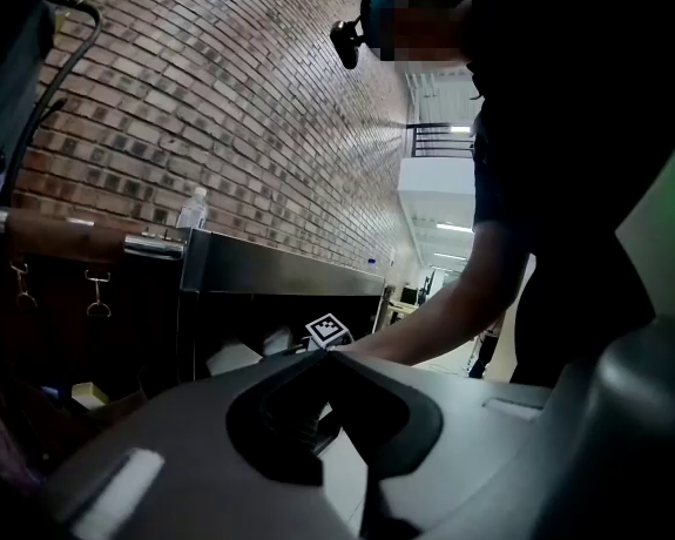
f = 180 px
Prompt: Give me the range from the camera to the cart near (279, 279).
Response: about 11.8 in

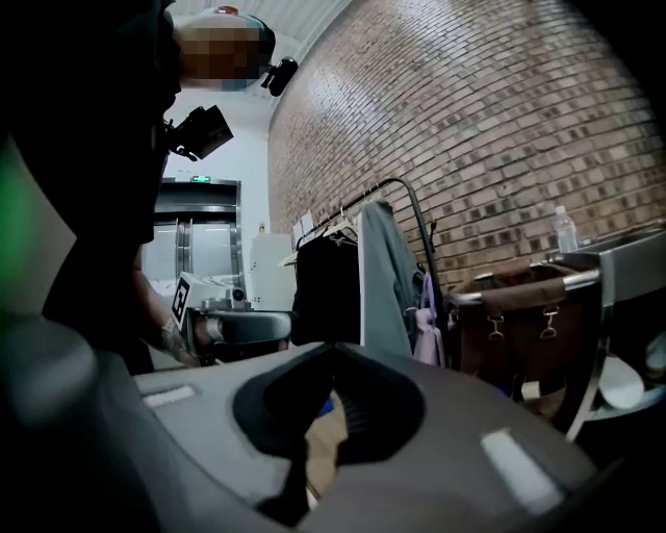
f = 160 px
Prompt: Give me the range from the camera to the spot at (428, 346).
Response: about 16.1 in

